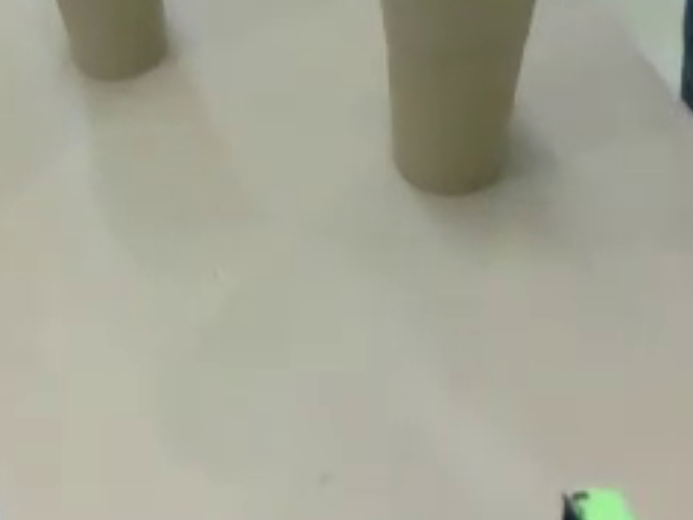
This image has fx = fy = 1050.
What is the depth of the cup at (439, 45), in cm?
55.2
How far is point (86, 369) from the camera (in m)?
0.565
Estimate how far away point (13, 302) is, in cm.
60.2
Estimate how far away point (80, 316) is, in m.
0.589
